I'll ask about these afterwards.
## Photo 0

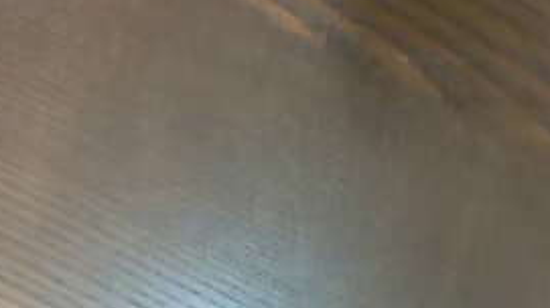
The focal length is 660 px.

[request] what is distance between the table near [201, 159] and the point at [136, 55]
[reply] ~55 millimeters
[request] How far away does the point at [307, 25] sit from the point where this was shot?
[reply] ~306 millimeters
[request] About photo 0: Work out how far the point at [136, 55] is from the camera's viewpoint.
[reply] ~312 millimeters
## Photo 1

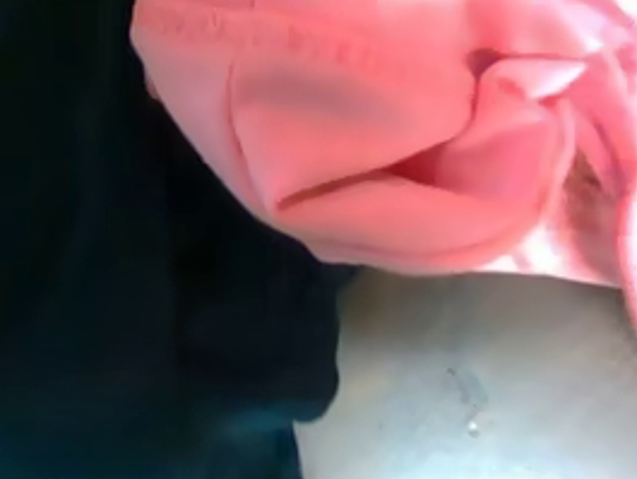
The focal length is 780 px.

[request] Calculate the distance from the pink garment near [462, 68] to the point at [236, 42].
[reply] ~26 millimeters
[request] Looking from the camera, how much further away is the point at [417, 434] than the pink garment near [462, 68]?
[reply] ~43 millimeters
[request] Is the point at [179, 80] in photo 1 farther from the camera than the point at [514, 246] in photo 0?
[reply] No
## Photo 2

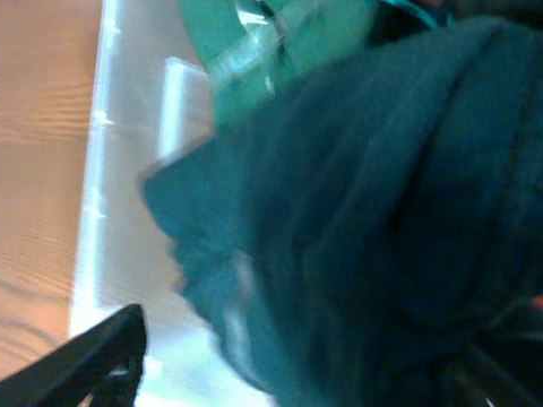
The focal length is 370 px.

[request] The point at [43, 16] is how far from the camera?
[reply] ~475 millimeters
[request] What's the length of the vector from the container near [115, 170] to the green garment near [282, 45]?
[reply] ~106 millimeters
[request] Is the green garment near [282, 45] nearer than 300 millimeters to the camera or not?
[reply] Yes
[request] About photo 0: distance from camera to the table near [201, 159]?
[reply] ~308 millimeters
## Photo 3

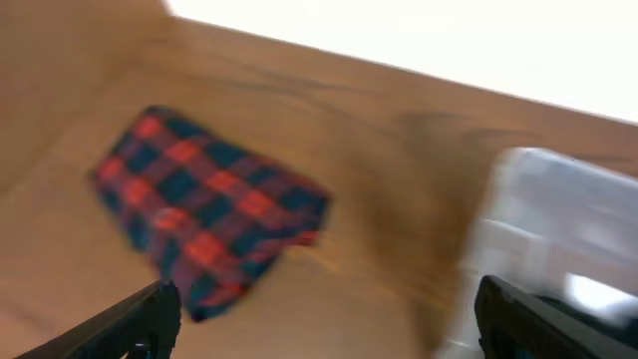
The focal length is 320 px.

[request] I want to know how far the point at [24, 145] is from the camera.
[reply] ~477 millimeters
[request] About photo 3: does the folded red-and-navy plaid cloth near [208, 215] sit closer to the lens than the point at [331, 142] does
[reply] Yes
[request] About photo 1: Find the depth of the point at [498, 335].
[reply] ~138 millimeters
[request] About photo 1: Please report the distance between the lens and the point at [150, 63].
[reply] ~99 millimeters
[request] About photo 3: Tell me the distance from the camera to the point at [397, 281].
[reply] ~377 millimeters
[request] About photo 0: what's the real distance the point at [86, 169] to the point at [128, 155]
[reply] ~21 millimeters
